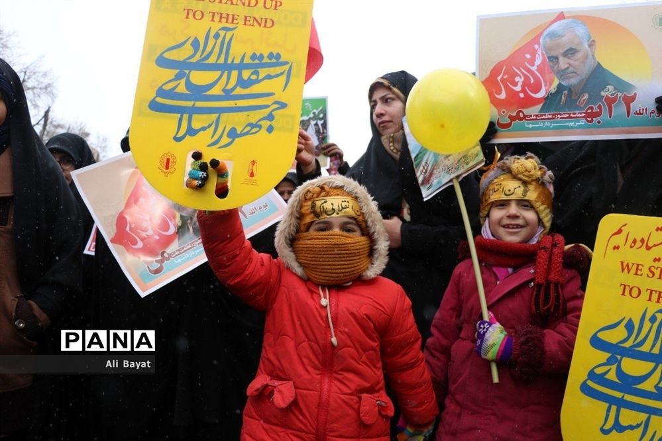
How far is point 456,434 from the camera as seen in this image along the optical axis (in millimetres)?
2838

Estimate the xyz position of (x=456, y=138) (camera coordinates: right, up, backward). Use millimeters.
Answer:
(543, 355, -2973)

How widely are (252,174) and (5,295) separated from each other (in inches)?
60.3

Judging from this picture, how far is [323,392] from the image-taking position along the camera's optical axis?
106 inches

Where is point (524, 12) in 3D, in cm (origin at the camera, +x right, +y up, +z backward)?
(92, 100, -328)

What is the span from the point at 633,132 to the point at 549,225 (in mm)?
589

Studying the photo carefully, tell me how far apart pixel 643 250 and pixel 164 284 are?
6.94 ft

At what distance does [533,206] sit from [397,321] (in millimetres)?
794

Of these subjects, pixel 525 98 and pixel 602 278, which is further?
pixel 525 98

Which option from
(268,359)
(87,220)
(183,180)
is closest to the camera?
(183,180)

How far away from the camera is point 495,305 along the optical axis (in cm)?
292

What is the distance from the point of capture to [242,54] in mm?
2496

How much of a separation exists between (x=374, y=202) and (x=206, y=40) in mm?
1025

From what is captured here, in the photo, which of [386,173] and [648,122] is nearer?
[648,122]

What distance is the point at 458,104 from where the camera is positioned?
2912 mm

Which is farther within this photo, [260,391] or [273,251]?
[273,251]

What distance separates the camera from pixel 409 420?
292 centimetres

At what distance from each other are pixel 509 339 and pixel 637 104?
1.27 metres

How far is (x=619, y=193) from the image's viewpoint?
3.21 m

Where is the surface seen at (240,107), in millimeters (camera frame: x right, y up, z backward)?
(-324, 406, -2463)

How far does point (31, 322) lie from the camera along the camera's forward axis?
3170mm

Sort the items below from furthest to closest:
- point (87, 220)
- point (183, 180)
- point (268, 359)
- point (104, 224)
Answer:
point (87, 220) → point (104, 224) → point (268, 359) → point (183, 180)

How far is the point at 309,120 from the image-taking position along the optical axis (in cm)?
596
